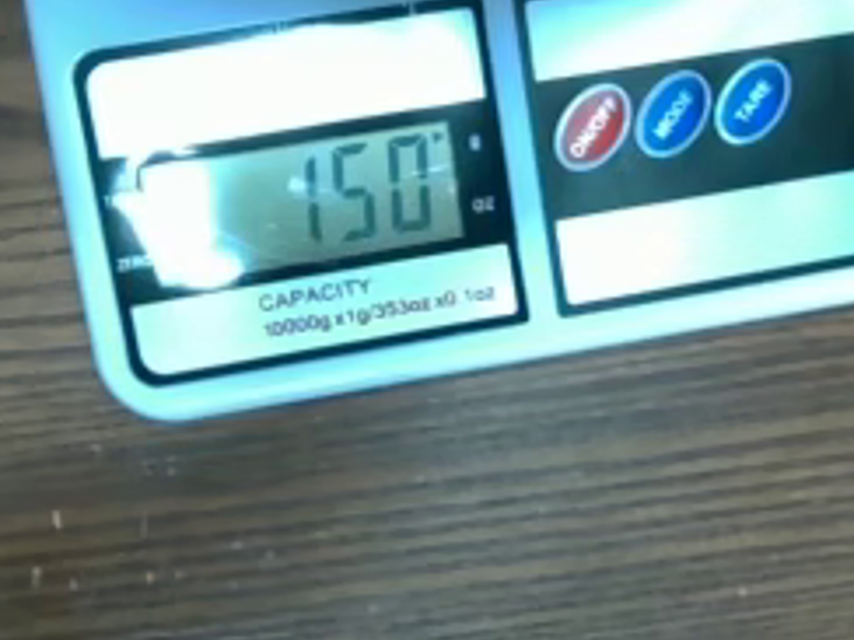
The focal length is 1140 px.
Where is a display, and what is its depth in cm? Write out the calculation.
Position in the image: (344, 197)
Edges: (157, 223), (455, 182)
Size in pixels = sqrt((455 - 157)**2 + (223 - 182)**2) = 301 px
Real size ~ 5.0 cm
Distance from the camera = focal length * real size / size in pixels = 1140 * 5.0 / 301 = 18.9 cm
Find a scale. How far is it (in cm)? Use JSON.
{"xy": [502, 117], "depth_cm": 19.2}
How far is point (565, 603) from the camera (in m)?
0.214
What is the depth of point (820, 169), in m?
0.200
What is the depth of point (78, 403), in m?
0.205
